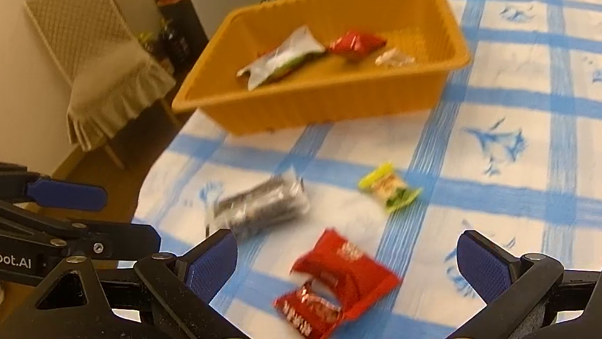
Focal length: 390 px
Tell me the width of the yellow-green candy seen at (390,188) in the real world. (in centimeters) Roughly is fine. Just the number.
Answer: 3
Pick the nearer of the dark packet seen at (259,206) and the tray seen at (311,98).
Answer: dark packet
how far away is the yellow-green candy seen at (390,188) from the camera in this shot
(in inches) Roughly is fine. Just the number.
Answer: 11
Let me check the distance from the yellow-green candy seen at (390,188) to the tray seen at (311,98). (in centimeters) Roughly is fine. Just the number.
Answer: 11
